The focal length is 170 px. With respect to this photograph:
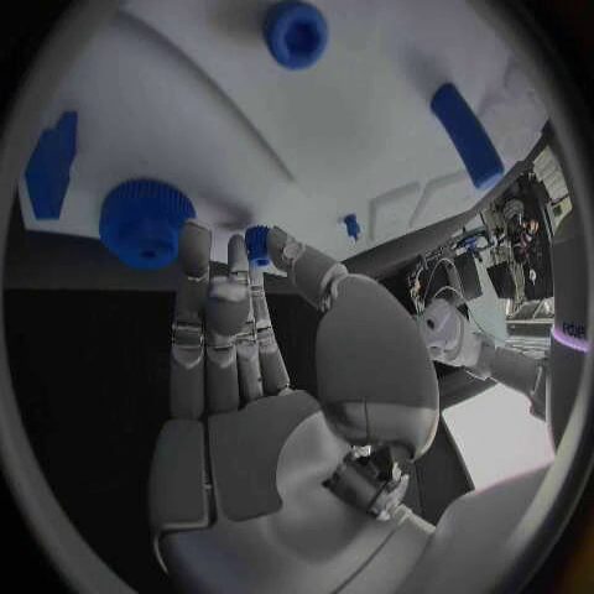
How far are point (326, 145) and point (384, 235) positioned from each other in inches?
7.82

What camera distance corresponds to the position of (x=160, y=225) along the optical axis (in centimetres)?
6.8

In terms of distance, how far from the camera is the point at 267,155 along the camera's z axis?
7.6 cm

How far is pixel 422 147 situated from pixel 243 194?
12.6 centimetres

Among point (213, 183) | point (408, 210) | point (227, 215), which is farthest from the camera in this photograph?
point (408, 210)

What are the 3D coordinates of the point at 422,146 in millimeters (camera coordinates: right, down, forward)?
(86, -79, 72)

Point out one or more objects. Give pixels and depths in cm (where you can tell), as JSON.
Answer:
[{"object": "blue toothed gear", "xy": [146, 222], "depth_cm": 6.3}, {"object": "small blue peg", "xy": [256, 239]}]

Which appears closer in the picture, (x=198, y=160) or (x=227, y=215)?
(x=198, y=160)

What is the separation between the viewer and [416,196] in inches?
5.10

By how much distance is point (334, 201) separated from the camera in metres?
0.131

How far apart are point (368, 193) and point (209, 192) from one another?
0.415ft

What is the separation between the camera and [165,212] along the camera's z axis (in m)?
0.067

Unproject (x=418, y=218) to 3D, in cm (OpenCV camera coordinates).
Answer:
(17.8, -8.8, 18.4)

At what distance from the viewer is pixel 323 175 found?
94 mm

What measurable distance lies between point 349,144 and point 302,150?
27 mm

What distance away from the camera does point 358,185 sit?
0.380 feet

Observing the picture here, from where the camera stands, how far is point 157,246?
75 mm

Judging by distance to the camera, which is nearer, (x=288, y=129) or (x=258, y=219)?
(x=288, y=129)
